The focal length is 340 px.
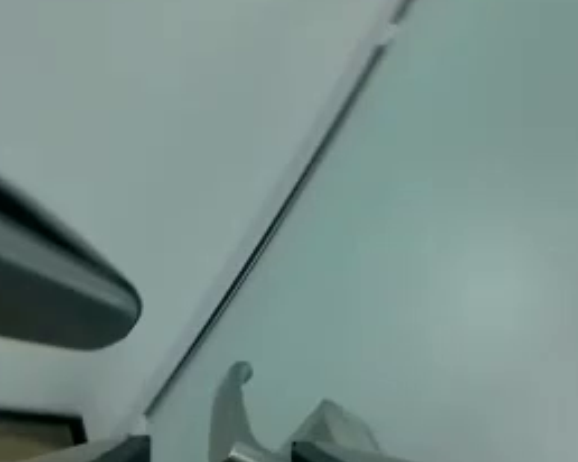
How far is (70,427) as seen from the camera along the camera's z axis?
891 millimetres

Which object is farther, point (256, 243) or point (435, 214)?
point (256, 243)

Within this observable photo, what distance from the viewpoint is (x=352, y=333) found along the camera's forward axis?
2.108 ft

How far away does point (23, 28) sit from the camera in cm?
52.1

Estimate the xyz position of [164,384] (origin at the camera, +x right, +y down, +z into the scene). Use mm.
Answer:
(-337, 424, 827)

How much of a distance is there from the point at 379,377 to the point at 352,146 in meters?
0.519

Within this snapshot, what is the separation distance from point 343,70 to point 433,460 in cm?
90.3

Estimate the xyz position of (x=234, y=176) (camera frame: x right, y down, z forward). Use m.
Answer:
(-0.140, -0.145, 0.879)

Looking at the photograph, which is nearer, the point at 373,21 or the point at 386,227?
the point at 386,227

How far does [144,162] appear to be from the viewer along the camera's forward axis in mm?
774

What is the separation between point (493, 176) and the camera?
60.7 cm

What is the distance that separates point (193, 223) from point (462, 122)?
66.4 centimetres

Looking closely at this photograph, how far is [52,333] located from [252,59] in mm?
877

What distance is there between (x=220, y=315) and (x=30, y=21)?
2.648ft

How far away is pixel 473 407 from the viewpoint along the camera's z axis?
1.538 feet

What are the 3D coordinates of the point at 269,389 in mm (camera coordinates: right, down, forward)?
(-33, 337, 677)

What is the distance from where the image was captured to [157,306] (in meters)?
0.888

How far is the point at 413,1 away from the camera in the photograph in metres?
0.876

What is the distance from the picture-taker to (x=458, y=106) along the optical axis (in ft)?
2.302

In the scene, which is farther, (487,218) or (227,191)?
(227,191)

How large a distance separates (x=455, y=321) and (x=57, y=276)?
1.965ft
